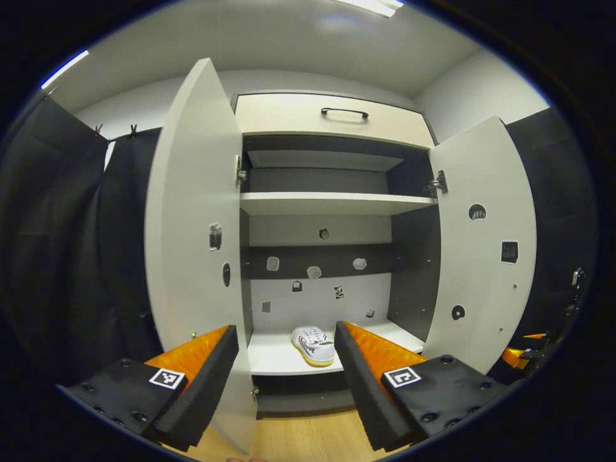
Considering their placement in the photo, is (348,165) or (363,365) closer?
(363,365)

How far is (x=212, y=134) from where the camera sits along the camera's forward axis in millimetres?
226

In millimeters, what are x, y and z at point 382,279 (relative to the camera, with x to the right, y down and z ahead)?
(268, 194, 684)

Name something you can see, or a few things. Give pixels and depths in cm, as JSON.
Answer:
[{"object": "pale shoe cabinet", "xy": [325, 118], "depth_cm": 43.2}]

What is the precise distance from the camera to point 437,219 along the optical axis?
47.8 centimetres

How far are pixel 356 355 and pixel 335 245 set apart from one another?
56.7cm

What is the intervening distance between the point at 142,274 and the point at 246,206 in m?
0.710

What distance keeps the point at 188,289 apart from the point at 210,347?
8.6 cm

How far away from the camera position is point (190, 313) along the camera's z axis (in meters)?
0.158

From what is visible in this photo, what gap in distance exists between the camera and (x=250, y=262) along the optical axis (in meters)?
0.623

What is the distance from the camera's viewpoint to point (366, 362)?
0.086m

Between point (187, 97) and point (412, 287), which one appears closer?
point (187, 97)

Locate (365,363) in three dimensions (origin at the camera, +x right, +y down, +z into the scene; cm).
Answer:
(3.3, 8.0, 8.6)

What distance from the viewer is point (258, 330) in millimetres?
618

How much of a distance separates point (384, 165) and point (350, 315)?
60.7cm

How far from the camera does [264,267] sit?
24.73 inches

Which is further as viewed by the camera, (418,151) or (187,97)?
(418,151)

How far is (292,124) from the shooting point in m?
0.421
